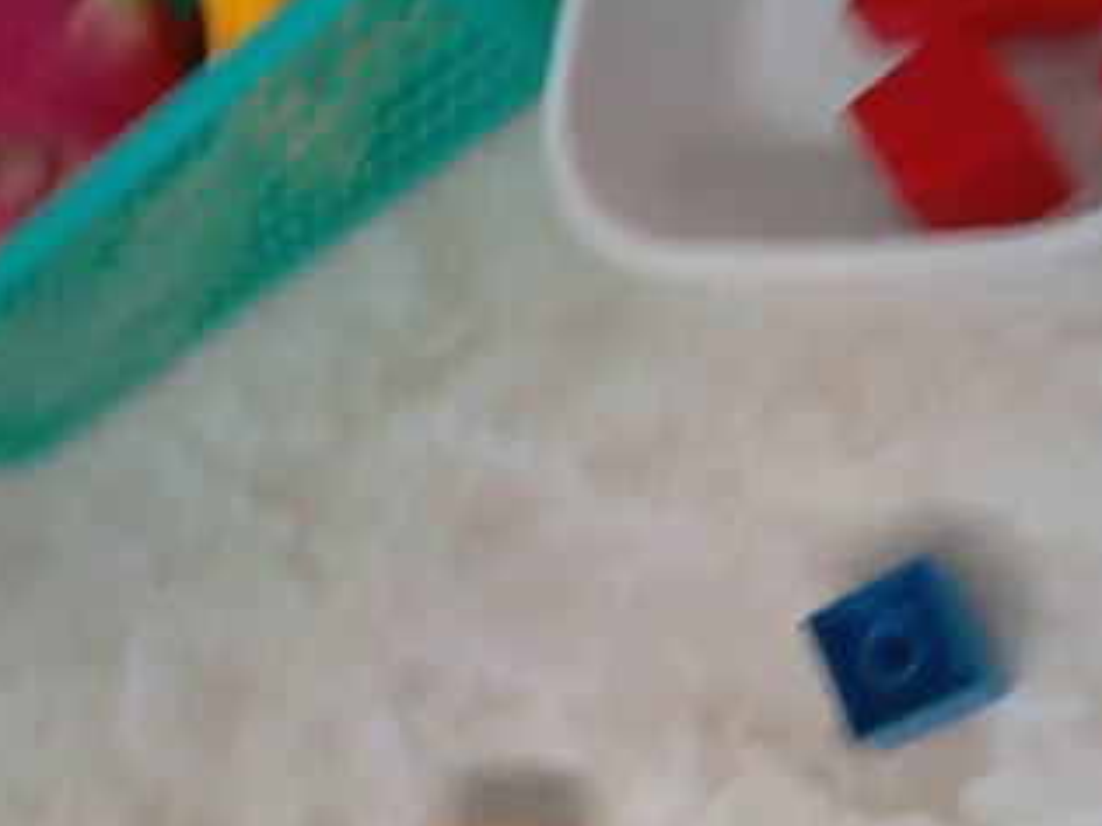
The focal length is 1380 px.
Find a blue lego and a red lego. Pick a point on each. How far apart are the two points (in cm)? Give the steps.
Blue lego: at (900, 642), depth ≈ 29.9 cm
Red lego: at (946, 127), depth ≈ 29.4 cm
Gap in the image plane ≈ 11.1 cm
Depth gap = 29.9 - 29.4 = 0.5 cm
Straight-line distance = √(gap in the image plane² + depth gap²) = √(11.1² + 0.5²) = 11.1 cm
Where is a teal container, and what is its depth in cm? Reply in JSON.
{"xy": [411, 47], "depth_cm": 36.1}
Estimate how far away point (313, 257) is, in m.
0.453
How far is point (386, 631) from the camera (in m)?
0.409
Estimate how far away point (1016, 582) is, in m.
0.306
